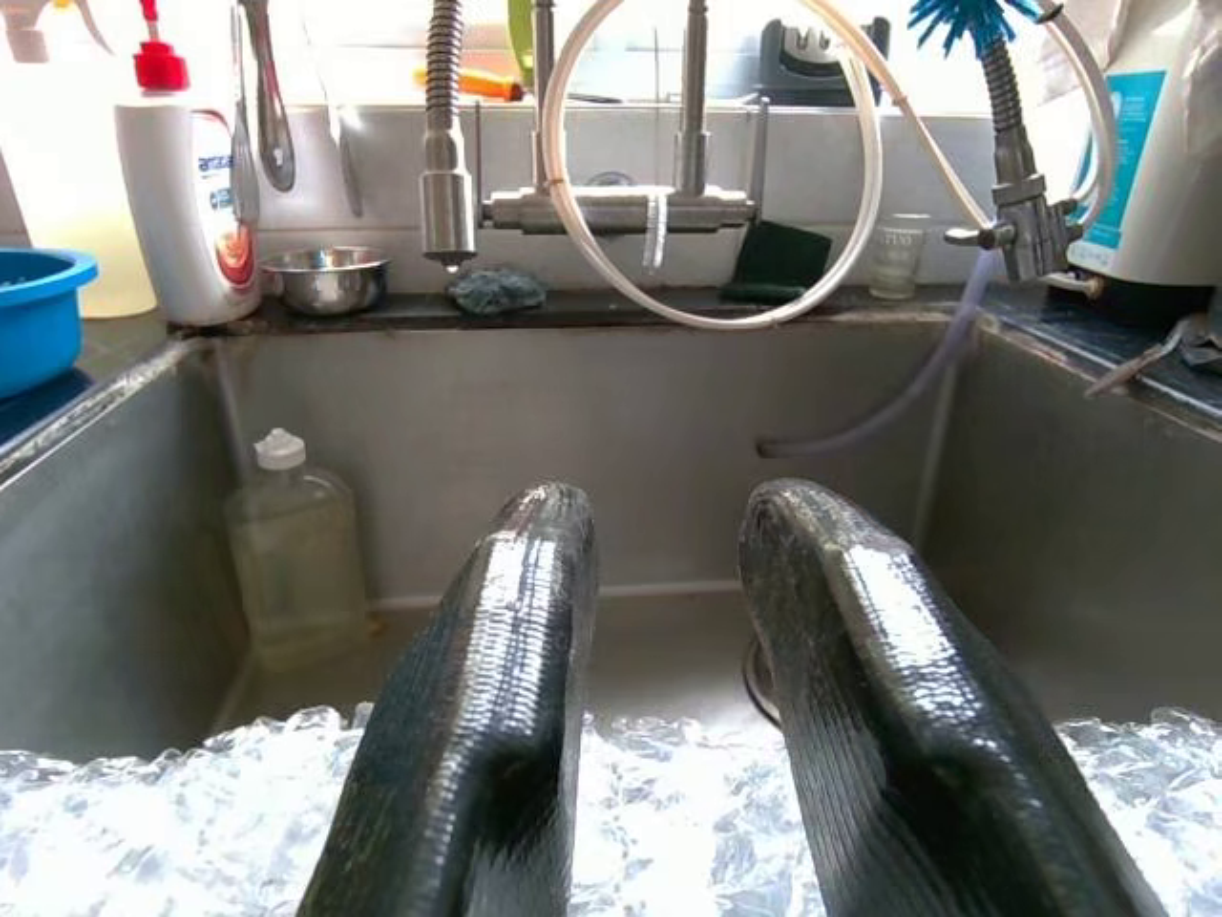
width check, the small steel bowl vs 3 centimeters: is it wider
Answer yes or no.
Yes.

distance from camera to the plastic bottle seen at (291, 520) (centimeters)?
48.9 centimeters.

Give me the depth of the small steel bowl. In centimeters, please.
49.7 centimeters.

